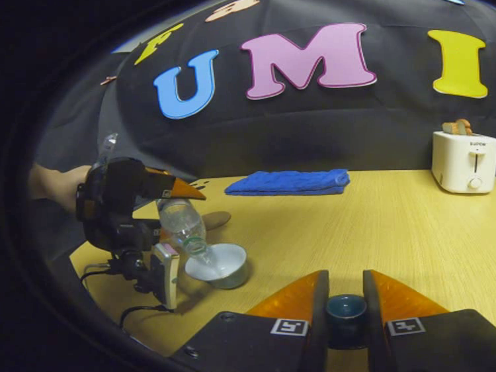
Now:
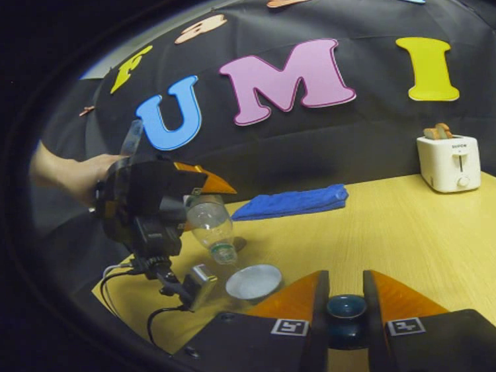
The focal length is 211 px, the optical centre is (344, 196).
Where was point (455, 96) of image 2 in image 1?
[483, 94]
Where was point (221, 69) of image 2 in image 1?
[243, 45]
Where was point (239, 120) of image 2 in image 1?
[251, 93]
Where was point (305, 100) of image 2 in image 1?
[322, 79]
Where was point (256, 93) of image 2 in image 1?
[273, 68]
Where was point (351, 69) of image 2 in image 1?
[376, 54]
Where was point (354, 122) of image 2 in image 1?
[370, 107]
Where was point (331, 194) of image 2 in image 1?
[331, 178]
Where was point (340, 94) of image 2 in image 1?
[360, 77]
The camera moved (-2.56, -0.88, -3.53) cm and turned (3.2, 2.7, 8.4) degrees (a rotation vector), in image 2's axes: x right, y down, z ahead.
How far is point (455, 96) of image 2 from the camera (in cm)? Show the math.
Match in image 1: (483, 94)
Lens distortion: too large to triangulate
Depth ≈ 56.2 cm
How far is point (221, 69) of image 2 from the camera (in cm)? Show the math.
Match in image 1: (243, 45)
Lens distortion: too large to triangulate
Depth ≈ 48.9 cm
